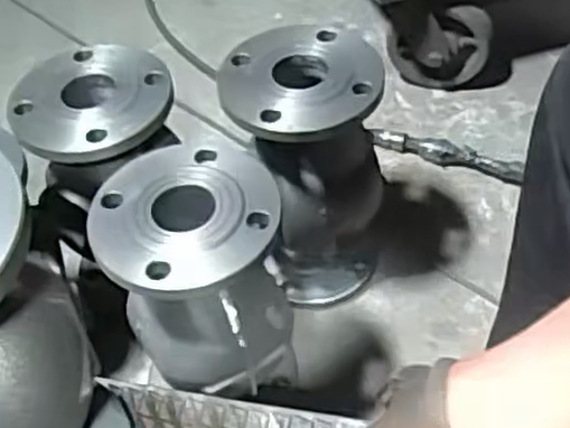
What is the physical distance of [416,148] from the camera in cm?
103.6

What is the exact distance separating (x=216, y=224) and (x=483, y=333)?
389mm

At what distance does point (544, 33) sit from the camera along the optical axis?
1.366 meters

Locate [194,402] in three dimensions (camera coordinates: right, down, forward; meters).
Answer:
(-0.070, 0.145, 0.601)

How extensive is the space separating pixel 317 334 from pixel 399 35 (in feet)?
1.498

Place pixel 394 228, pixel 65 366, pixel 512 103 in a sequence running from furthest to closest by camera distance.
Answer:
pixel 512 103 → pixel 394 228 → pixel 65 366

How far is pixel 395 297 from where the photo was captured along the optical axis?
89.3 cm

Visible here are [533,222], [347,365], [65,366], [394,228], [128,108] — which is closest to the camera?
[65,366]

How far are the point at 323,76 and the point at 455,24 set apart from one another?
14.95 inches

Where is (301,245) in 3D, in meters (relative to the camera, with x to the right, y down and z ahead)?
(0.017, 0.033, 0.818)

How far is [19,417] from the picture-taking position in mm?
414

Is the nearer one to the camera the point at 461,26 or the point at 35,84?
the point at 35,84

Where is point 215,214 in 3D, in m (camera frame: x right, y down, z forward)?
(-0.055, 0.000, 0.618)

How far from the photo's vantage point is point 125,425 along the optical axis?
579 mm

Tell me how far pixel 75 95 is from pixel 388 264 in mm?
408

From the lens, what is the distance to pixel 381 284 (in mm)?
905

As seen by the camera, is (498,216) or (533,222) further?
(498,216)

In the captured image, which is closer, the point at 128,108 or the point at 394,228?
the point at 128,108

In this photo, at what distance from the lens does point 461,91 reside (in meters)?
1.126

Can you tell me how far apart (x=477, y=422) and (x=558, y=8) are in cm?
118.0

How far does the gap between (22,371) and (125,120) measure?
34.2 centimetres

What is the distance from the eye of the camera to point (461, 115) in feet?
3.615

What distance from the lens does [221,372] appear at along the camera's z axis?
678 mm
